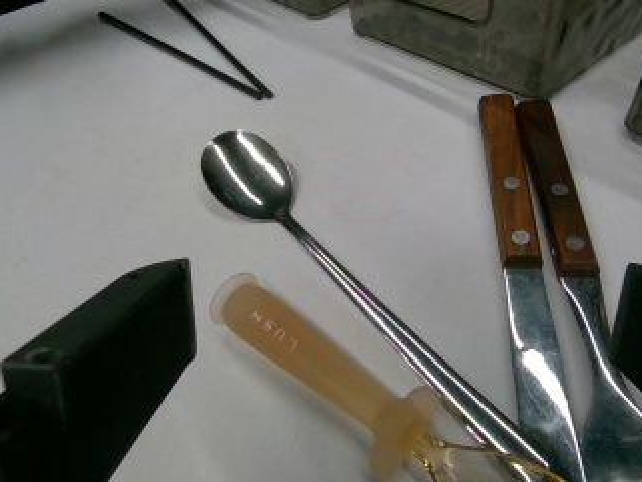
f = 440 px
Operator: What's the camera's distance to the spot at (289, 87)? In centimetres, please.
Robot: 26.3 cm.
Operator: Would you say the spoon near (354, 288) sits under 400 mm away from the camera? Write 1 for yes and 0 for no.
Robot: 1
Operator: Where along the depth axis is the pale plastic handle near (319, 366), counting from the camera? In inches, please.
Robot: 5.0 in.
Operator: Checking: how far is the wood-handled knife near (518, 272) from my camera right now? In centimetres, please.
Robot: 14.4 cm.
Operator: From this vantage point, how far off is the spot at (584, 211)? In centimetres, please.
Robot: 15.9 cm.
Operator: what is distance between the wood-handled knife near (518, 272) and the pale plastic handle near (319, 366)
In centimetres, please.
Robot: 7.4 cm.
